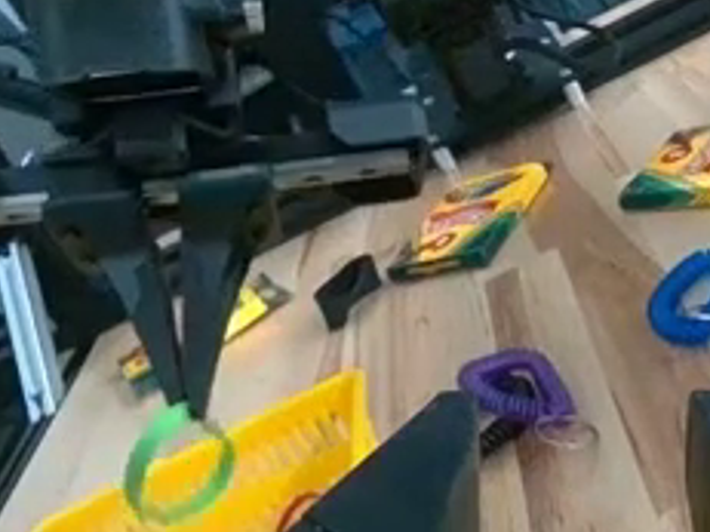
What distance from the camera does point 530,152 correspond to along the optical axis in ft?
2.205

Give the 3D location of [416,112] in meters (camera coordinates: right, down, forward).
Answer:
(0.022, -0.053, 0.344)

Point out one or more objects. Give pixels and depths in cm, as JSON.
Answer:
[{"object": "purple coil", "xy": [508, 385], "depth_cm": 41.8}, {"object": "blue clip", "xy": [696, 293], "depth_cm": 41.6}]

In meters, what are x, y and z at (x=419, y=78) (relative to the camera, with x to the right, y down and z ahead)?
(0.052, -0.145, 0.772)

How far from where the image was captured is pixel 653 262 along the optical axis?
461 millimetres

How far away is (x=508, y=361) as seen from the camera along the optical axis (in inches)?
16.56

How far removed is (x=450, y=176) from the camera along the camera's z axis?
2.330 ft

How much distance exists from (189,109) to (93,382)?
1.406 feet

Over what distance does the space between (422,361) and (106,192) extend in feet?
0.699

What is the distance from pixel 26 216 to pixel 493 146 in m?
0.424

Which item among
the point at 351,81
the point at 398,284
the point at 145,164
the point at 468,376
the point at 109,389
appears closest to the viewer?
the point at 145,164

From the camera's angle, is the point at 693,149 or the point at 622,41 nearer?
the point at 693,149

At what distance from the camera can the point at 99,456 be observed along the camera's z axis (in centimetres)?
61.3

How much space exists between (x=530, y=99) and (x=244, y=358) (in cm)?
28.0

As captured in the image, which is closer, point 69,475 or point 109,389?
point 69,475

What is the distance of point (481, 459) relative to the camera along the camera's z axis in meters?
0.401

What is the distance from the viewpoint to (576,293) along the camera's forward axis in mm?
475

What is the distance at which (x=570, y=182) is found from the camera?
0.590m
